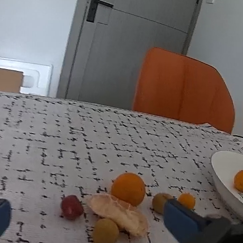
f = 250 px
Set the gripper width for the small red fruit seen at [72, 207]: how wide is it? Tell me briefly.
About 0.023 metres across.
The cloth-covered counter seen at [58, 140] or the grey door seen at [145, 2], which one's closer? Tell me briefly.
The cloth-covered counter sits closer.
Width of the large orange seen at [128, 188] greater than 0.02 metres? Write 1 for yes and 0 for no.
1
Please determine how far apart the yellow-green fruit seen at [106, 232] and the small red fruit seen at [72, 207] are. Tell me briefly.
Straight line: 0.045 metres.
